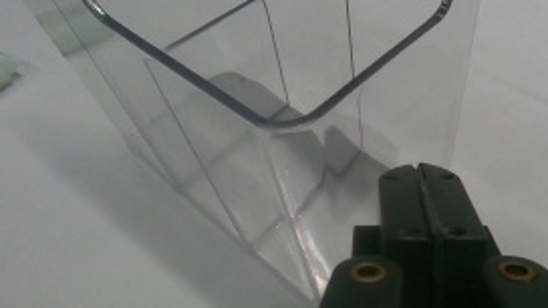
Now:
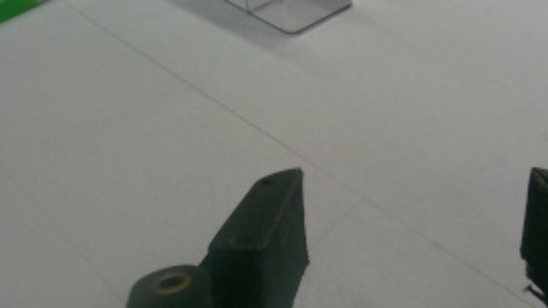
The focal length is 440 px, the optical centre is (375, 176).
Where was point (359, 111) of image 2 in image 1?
out of view
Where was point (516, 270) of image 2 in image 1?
out of view
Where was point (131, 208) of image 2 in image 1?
out of view
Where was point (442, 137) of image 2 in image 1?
out of view
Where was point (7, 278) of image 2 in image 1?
out of view
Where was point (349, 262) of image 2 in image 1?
out of view
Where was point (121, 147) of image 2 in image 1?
out of view
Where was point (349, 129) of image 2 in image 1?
out of view
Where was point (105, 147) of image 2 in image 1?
out of view
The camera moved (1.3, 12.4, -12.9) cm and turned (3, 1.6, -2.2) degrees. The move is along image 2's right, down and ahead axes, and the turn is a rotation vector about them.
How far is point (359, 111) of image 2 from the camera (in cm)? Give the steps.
Same point in image 1: out of view, so can't triangulate
Estimated depth ≈ 22.9 cm
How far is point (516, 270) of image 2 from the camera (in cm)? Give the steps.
Same point in image 1: out of view, so can't triangulate
Estimated depth ≈ 17.0 cm
